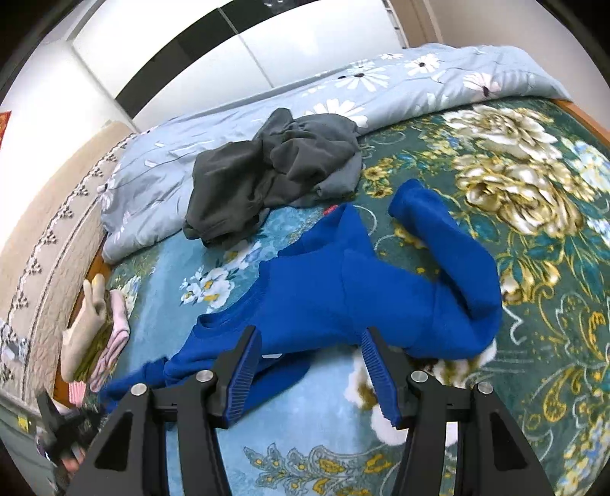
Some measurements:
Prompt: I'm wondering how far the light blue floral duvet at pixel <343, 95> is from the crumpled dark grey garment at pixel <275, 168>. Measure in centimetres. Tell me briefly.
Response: Roughly 31.3cm.

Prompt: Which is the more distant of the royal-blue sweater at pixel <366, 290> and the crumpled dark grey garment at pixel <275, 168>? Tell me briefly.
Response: The crumpled dark grey garment.

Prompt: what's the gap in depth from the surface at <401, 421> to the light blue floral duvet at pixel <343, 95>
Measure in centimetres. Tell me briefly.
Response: It's 45.8cm deeper.

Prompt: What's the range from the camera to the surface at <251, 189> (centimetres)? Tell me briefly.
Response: Close to 44.0cm.

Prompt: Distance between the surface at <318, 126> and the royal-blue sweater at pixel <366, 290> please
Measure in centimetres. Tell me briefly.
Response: Roughly 38.3cm.

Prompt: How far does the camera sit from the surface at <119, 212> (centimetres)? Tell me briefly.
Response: Approximately 79.5cm.

